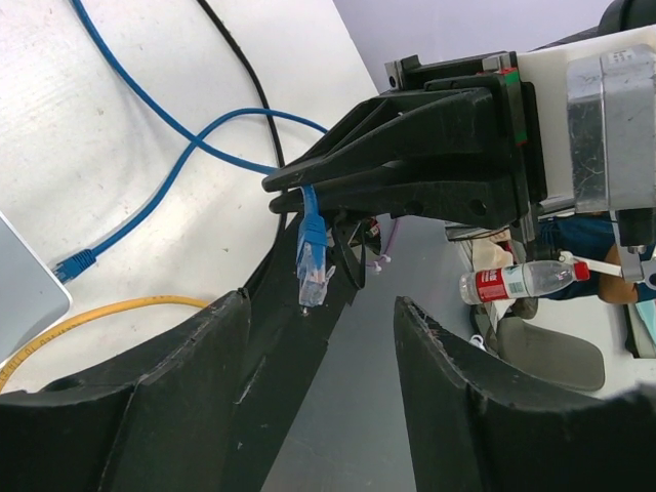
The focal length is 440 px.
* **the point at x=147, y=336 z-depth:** 0.34 m
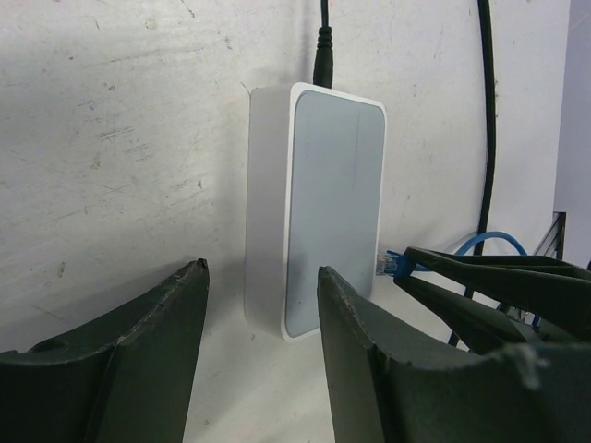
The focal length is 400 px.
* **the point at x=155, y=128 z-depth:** 0.13 m
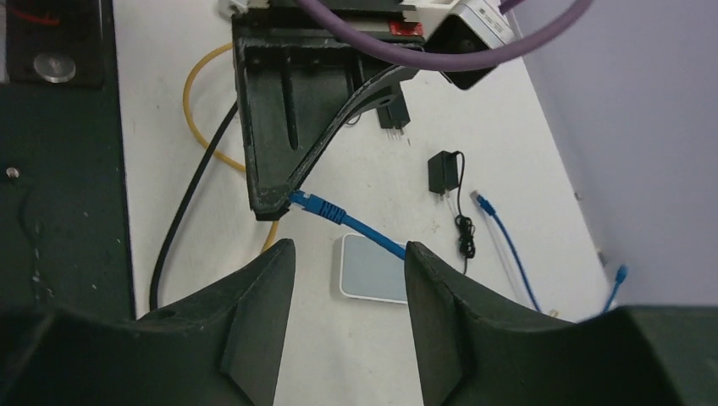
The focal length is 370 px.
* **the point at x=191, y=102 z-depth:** 0.39 m
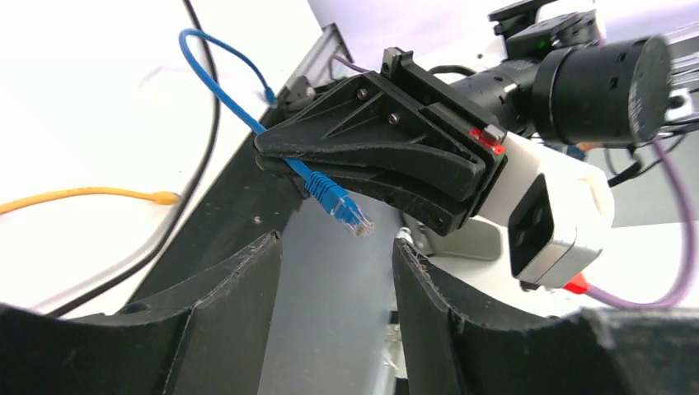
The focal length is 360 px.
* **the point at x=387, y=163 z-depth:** 0.19 m
